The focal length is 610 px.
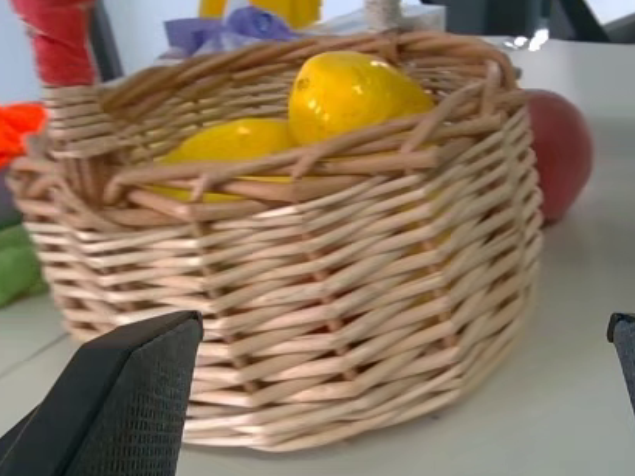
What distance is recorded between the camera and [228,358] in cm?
18.7

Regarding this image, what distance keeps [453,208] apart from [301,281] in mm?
52

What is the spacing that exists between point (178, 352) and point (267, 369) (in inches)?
3.91

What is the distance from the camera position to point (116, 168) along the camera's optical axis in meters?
0.18

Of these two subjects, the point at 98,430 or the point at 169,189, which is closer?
the point at 98,430

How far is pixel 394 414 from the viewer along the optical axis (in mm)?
205

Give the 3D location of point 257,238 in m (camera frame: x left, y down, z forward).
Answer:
(0.016, 0.000, 0.172)

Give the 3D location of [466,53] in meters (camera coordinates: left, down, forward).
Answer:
(-0.064, -0.079, 0.266)

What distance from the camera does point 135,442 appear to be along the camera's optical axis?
75 mm

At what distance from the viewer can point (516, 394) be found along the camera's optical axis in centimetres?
22.0

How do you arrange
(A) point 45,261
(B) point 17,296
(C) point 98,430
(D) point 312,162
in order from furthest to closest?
(B) point 17,296 → (A) point 45,261 → (D) point 312,162 → (C) point 98,430

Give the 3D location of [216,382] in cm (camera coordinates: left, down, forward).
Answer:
(3.2, 4.6, 19.3)

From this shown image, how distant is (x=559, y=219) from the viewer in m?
0.33

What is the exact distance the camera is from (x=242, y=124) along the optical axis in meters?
0.29

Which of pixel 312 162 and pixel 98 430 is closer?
pixel 98 430

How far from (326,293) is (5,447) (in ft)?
0.40

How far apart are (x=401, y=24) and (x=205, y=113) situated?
0.359 feet

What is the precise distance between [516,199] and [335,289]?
79 mm

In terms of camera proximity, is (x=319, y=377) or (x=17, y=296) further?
(x=17, y=296)

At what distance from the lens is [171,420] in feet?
0.29

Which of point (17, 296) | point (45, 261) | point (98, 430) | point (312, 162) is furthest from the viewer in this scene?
point (17, 296)

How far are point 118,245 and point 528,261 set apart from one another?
15.0 centimetres

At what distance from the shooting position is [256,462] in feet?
0.68
